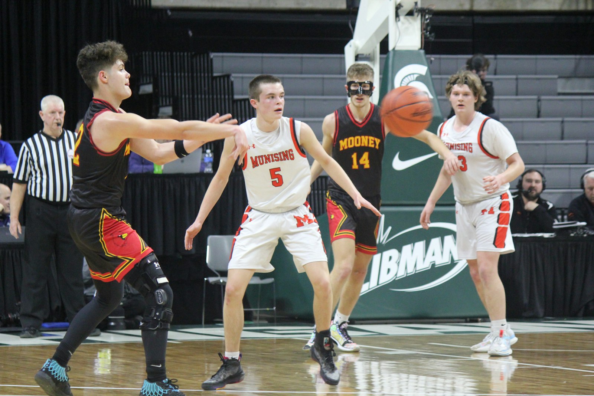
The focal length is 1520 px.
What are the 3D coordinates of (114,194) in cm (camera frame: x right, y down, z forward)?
(-94, -2, 780)

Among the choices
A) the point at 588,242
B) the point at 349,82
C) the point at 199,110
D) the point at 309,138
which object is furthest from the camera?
the point at 199,110

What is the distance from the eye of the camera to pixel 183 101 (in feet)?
67.7

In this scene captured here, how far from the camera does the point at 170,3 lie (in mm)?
27281

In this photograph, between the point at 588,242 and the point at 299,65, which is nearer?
the point at 588,242

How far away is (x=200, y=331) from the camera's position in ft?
48.2

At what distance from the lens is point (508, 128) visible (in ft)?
89.1

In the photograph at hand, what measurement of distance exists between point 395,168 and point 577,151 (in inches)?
466

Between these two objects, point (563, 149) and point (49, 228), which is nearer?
point (49, 228)

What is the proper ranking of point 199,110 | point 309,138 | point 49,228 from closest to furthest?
point 309,138
point 49,228
point 199,110

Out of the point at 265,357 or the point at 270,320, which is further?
the point at 270,320

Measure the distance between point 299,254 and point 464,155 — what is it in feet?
9.61

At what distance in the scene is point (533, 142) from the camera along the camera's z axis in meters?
26.6

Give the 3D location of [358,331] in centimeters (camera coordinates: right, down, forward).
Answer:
(58, 125, 1424)

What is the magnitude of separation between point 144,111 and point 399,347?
1180 centimetres

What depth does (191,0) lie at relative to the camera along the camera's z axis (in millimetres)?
27703

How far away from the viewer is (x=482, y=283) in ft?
38.0

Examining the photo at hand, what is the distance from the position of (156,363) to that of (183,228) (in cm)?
885

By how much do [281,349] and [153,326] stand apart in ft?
15.0

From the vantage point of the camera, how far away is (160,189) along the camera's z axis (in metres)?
16.1

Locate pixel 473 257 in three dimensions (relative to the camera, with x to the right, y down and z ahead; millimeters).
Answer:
(1349, 457, 11648)

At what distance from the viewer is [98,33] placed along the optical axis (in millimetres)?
22125

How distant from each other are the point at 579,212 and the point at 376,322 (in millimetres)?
3570
